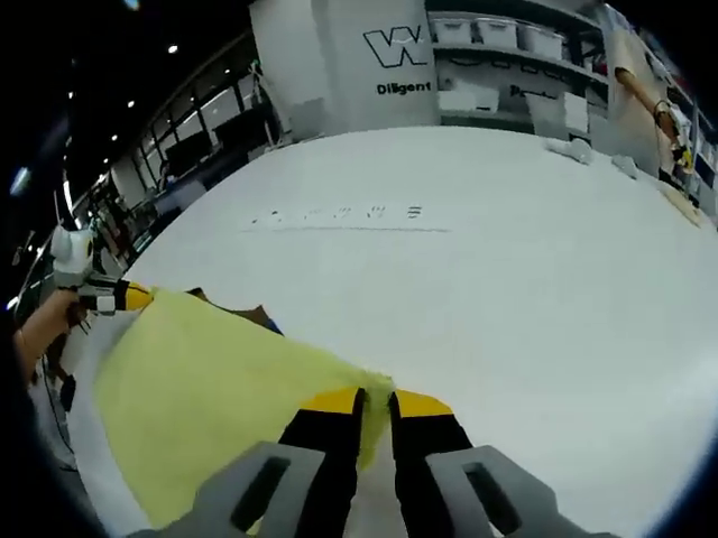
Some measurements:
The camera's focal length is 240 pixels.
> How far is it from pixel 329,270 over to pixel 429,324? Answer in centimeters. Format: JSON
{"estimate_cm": 10.1}
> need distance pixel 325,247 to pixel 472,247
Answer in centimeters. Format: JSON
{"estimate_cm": 14.1}
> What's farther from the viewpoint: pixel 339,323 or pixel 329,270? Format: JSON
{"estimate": "pixel 329,270"}
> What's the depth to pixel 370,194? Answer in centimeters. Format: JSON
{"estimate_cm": 30.3}
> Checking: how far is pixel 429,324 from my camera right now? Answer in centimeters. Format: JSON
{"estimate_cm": 15.0}
